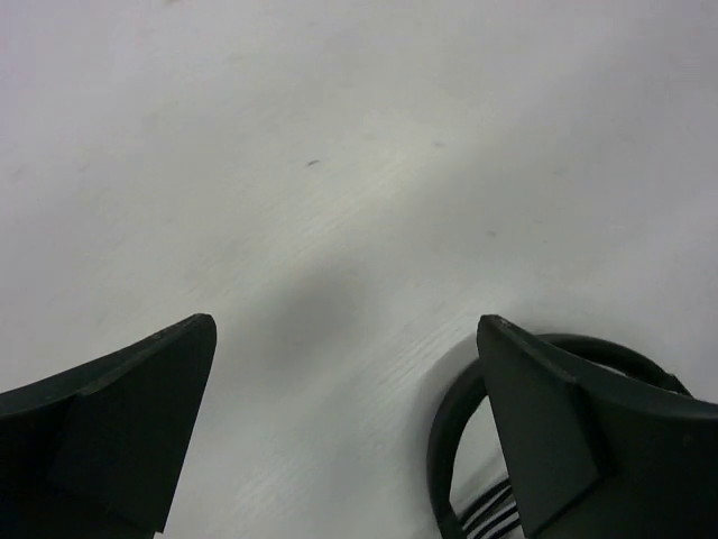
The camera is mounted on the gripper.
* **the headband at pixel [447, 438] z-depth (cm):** 24.0
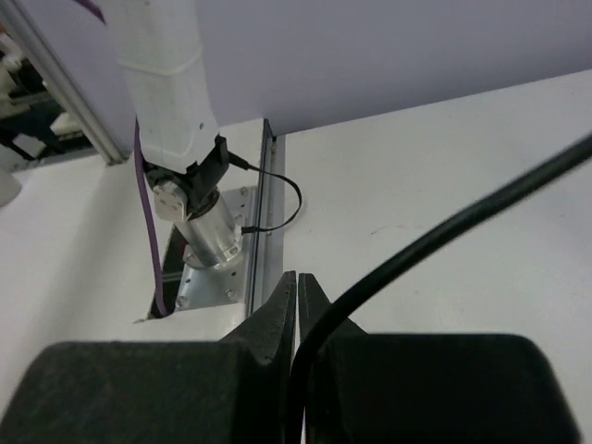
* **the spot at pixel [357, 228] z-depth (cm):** 45.7
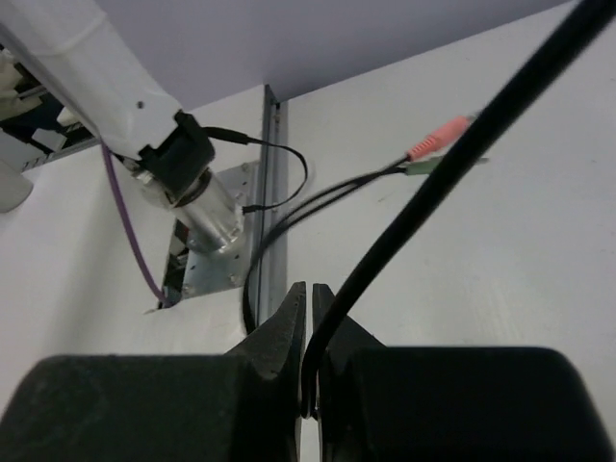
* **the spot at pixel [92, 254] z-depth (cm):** 54.5
